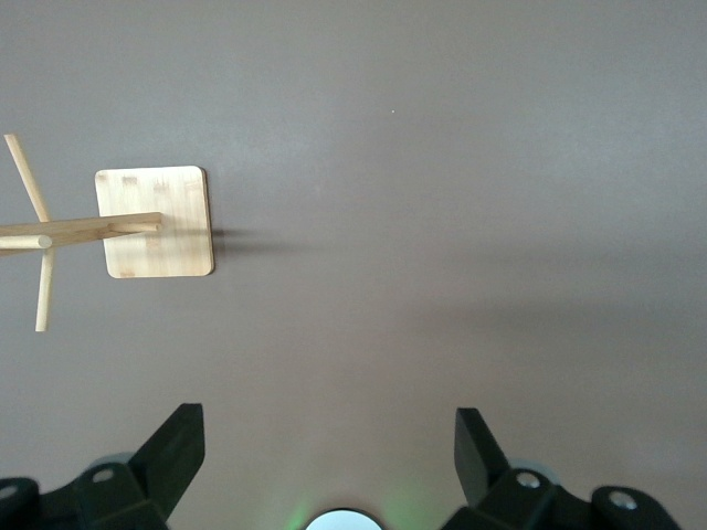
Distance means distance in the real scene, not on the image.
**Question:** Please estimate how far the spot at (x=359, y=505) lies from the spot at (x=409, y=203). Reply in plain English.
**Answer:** 19.6 inches

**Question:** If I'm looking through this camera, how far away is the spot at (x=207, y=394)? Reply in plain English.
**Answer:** Around 26.8 inches.

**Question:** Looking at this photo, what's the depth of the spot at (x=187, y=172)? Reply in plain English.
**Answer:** 24.0 inches or so.

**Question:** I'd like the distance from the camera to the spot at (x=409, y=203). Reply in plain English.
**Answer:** Its depth is about 24.3 inches.

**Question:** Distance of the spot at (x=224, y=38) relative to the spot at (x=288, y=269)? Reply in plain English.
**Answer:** I'd say 13.2 inches.

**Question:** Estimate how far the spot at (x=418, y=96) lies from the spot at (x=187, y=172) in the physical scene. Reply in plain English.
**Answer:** ~13.5 inches

